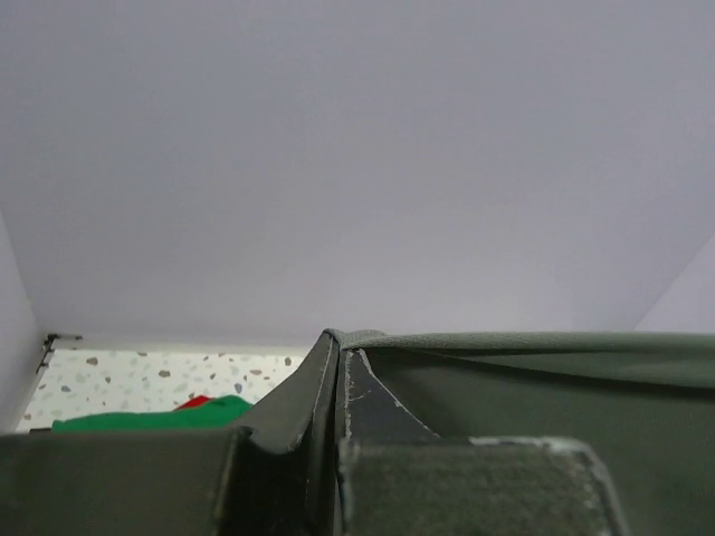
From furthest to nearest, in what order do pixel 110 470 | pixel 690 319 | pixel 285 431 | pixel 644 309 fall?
pixel 644 309 → pixel 690 319 → pixel 285 431 → pixel 110 470

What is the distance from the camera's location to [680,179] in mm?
730

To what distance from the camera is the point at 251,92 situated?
0.54 m

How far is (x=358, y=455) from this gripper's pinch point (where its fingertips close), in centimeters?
11.6

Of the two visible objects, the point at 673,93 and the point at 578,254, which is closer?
the point at 673,93

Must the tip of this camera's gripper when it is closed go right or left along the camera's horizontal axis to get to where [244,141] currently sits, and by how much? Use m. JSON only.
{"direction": "left", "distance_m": 0.152}

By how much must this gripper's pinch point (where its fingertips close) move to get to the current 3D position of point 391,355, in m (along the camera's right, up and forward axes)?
(0.018, -0.006, 0.010)

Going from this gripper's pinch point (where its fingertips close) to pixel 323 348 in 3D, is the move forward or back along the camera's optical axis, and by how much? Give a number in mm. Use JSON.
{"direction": "back", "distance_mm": 21}

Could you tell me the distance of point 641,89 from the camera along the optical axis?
61.5 centimetres

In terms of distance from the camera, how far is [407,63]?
1.787 feet

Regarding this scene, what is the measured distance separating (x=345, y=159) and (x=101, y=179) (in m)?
0.33

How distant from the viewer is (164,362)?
0.73 meters

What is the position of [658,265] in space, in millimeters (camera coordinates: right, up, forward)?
(588, 13, 863)

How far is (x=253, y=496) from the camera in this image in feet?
0.13

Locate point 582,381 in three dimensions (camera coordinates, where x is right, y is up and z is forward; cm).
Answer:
(11.3, -5.7, 22.5)

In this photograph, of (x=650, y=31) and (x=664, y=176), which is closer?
(x=650, y=31)

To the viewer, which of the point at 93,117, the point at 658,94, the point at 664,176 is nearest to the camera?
the point at 93,117

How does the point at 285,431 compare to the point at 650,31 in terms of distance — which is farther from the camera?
the point at 650,31

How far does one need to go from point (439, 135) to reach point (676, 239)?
1.801 feet

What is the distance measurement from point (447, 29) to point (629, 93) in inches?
11.58

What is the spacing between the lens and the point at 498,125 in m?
0.62

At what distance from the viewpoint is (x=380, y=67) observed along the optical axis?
1.784ft

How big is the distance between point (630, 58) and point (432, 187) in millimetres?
313

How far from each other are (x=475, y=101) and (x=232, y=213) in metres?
0.38

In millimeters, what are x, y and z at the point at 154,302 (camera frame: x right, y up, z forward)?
(-351, -51, 724)

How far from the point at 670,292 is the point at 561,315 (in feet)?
0.78

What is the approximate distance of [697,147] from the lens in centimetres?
69.3
